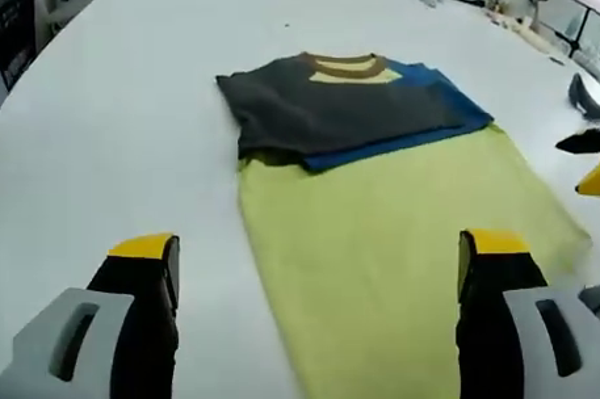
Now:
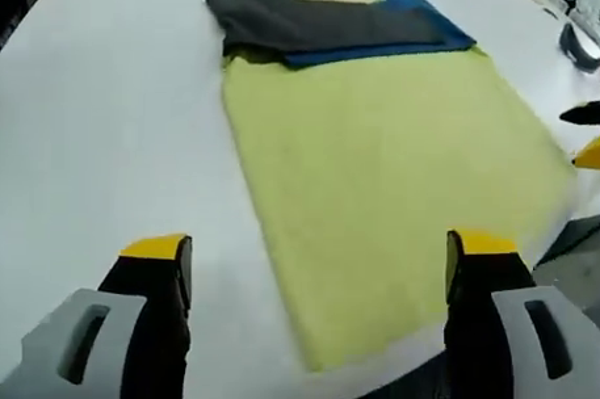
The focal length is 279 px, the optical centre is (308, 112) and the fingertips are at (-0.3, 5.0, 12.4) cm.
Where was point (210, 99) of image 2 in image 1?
[225, 202]
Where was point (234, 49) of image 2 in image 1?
[251, 152]
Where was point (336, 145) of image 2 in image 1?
[359, 258]
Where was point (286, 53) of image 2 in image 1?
[306, 155]
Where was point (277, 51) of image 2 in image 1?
[296, 153]
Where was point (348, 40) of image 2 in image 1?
[367, 132]
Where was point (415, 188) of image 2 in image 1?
[434, 291]
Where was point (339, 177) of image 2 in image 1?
[361, 291]
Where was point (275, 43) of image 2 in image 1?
[294, 145]
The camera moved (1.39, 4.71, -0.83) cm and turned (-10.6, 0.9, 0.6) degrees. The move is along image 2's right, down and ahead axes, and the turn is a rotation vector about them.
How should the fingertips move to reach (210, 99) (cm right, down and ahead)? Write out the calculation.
Match in image 1: (225, 202)
Lens distortion: too large to triangulate
Estimated depth ≈ 21.7 cm
Right of the camera ≈ -7.9 cm
Down from the camera ≈ -1.1 cm
From the fingertips = (right, down, depth) - fingertips = (-7.9, -1.1, 21.7) - (-0.3, 5.0, 12.4) = (-7.6, -6.1, 9.3) cm
Between the fingers? no
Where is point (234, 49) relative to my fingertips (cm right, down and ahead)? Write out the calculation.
Match in image 1: (251, 152)
Lens distortion: small
Corrected for the turn = (251, 152) rotated by (10.6, -0.9, -0.6) degrees = (247, 101)
Shift in y = 101 - 49 = 52 px
Pixels from centre = 101 - 112 = -11 px
Depth = (focal length · move down - pixels from centre · move ahead) / shift = (279 · 4.71 - (-11) · (-0.83)) / 52 = (1314.09 - 9.13) / 52 = 1304.96 / 52 = 25.1 cm
Right of the camera ≈ -6.9 cm
Down from the camera ≈ -5.9 cm
From the fingertips = (right, down, depth) - fingertips = (-6.9, -5.9, 25.1) - (-0.3, 5.0, 12.4) = (-6.6, -10.9, 12.7) cm
Between the fingers? no
